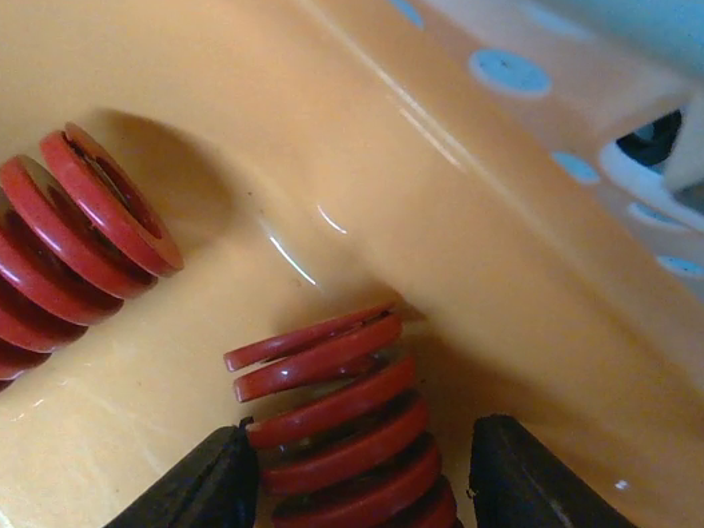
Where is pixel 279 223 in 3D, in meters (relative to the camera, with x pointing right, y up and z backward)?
(-0.013, 0.007, -0.097)

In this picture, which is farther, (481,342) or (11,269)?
(481,342)

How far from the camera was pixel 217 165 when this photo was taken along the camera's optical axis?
9.4 cm

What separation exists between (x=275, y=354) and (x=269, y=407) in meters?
0.020

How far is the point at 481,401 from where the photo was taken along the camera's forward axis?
9.9 cm

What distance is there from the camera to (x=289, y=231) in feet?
0.319

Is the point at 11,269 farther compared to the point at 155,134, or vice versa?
the point at 155,134

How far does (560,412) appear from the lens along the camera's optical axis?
0.098 meters

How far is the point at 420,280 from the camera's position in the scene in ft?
0.304

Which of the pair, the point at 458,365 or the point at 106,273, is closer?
the point at 106,273

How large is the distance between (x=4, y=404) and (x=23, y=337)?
2.9cm

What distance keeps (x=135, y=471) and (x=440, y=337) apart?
0.204ft

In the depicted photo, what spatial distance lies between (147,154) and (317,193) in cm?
3.2

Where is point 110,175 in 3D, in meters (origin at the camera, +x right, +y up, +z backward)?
(-0.038, 0.014, -0.081)

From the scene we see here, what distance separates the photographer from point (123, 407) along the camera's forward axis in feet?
0.317

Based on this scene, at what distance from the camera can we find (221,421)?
9.7cm

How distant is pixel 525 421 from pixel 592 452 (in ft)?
0.047

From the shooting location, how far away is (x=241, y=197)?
0.096 m

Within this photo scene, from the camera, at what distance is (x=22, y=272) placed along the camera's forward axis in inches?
2.83

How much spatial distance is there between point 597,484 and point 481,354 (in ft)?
0.119

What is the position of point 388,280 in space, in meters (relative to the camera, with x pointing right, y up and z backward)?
(0.006, -0.003, -0.094)
